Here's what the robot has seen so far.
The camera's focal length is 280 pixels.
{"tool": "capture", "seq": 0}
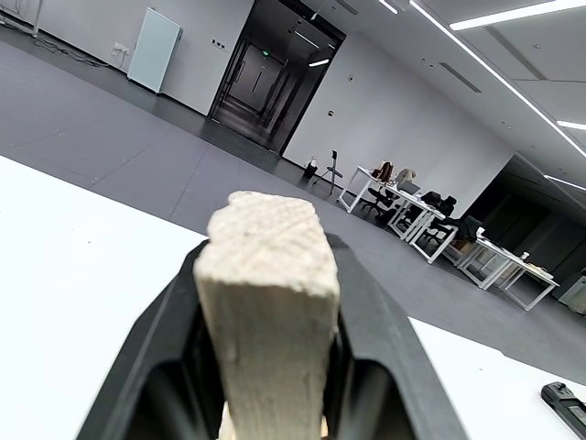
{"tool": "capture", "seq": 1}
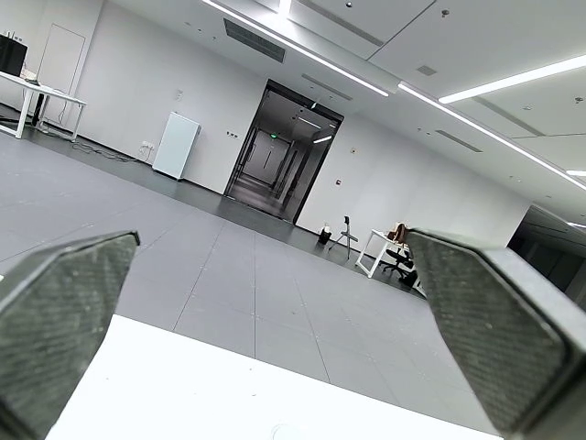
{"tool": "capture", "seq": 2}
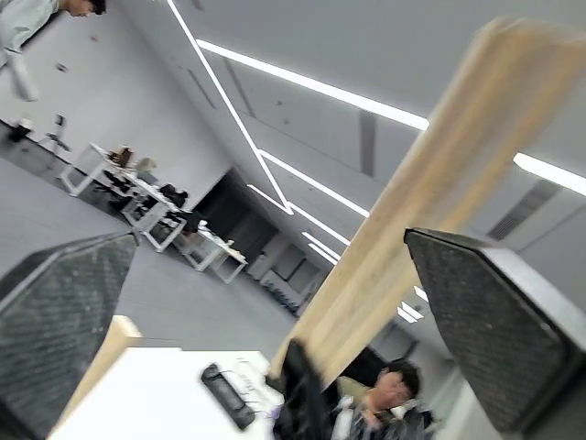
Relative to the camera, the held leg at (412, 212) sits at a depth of 19.3 cm.
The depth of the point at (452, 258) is 8.0 cm.
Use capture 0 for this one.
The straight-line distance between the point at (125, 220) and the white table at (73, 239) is 8.6 cm.
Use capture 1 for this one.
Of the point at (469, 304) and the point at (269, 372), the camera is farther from the point at (269, 372).
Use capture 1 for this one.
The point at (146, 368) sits 36.6 cm from the camera.
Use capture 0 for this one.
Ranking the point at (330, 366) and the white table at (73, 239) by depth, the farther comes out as the white table at (73, 239).
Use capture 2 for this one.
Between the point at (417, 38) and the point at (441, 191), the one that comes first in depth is the point at (441, 191).
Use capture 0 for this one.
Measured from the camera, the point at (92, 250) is 33.1 cm away.
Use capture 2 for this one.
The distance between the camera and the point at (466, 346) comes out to 7.8 cm.
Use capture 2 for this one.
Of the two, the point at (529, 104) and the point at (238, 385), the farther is the point at (238, 385).
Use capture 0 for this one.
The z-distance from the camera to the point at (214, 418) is 6.8 cm.
